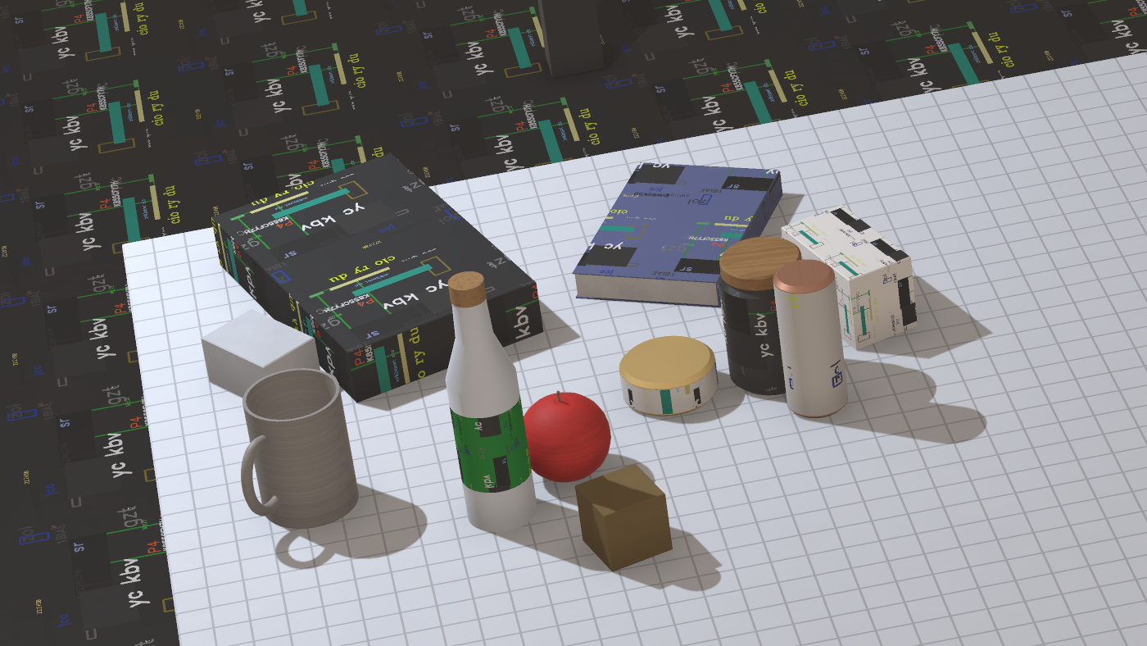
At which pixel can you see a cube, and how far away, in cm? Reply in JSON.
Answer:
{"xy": [623, 517], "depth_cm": 362.7}

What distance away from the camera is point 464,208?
165.38 inches

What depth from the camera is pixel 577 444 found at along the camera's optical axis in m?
3.73

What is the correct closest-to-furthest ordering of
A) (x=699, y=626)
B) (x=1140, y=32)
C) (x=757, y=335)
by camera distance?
(x=699, y=626) → (x=757, y=335) → (x=1140, y=32)

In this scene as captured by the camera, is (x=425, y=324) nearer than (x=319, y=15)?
Yes

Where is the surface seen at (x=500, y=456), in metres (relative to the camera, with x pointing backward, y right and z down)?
(-3.681, -0.061, 0.112)

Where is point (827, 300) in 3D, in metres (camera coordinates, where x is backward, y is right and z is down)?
(-3.750, 0.217, -0.019)

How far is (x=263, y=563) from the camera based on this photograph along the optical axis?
372.2 centimetres

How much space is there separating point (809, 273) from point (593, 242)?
0.36 meters

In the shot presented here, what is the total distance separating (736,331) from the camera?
150.44 inches

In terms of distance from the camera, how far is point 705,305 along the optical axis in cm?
399.1

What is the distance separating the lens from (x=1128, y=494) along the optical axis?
11.975ft

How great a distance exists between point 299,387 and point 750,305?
0.40 metres

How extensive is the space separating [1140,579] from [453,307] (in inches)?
23.83

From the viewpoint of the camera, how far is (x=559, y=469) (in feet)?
12.26

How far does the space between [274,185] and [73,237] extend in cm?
28.1

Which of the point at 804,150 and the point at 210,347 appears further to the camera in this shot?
the point at 804,150

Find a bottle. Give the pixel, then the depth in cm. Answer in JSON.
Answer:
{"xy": [487, 416], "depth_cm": 365.9}

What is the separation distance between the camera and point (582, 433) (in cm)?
372.9
